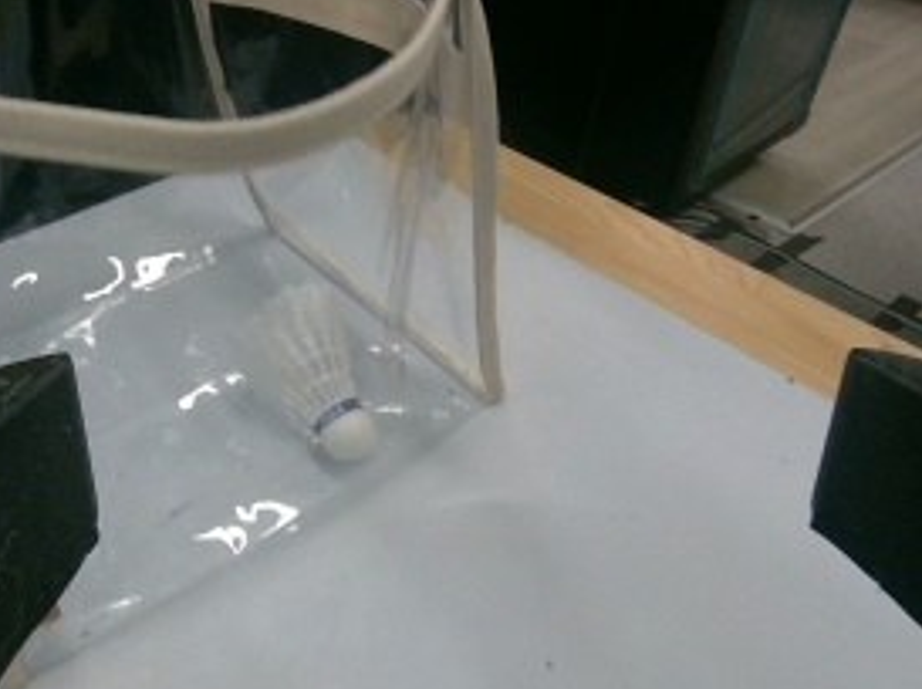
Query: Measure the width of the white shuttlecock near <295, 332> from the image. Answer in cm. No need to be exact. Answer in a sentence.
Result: For the white shuttlecock near <295, 332>, the width is 5 cm.
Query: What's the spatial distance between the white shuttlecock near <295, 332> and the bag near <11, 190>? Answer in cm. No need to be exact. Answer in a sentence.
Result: The white shuttlecock near <295, 332> and the bag near <11, 190> sit about 17 cm from each other.
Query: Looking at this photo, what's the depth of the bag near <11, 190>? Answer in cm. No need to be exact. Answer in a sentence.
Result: The distance between the lens and the bag near <11, 190> is 40 cm.
